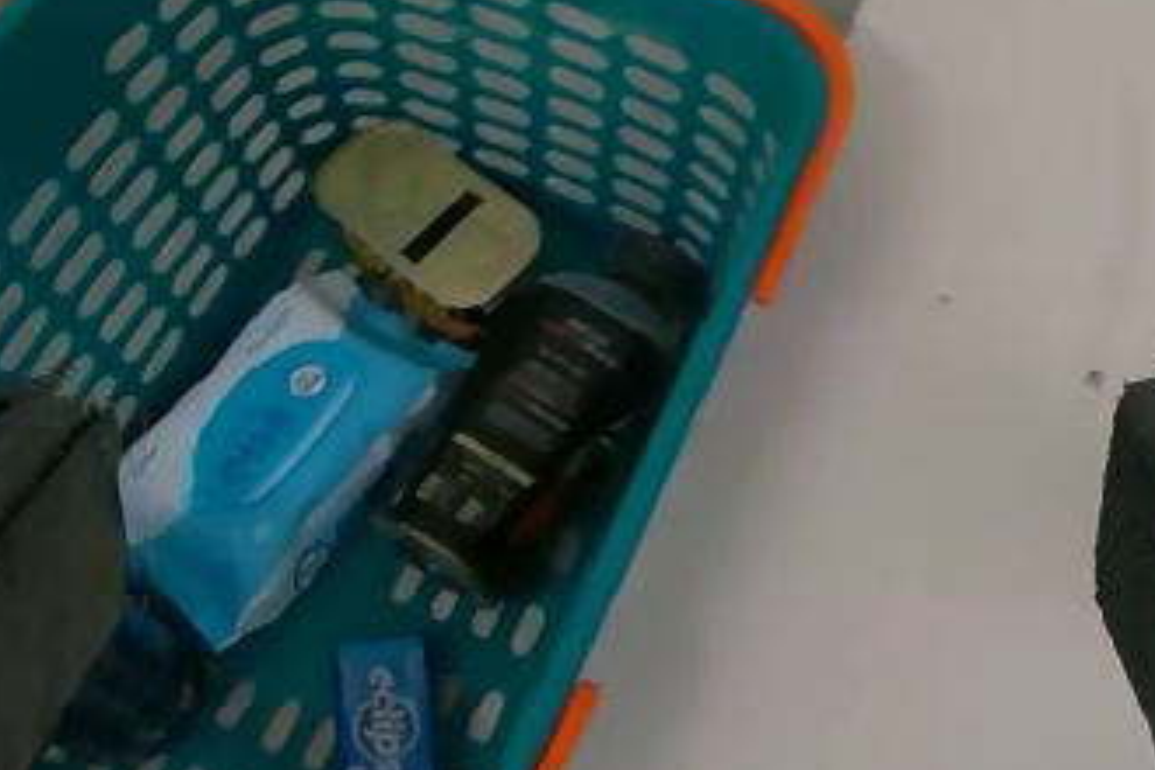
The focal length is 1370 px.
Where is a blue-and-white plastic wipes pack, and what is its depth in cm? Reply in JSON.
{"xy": [239, 488], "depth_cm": 52.3}
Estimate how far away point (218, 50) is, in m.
0.534
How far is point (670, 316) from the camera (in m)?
0.571
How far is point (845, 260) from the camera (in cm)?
48.7
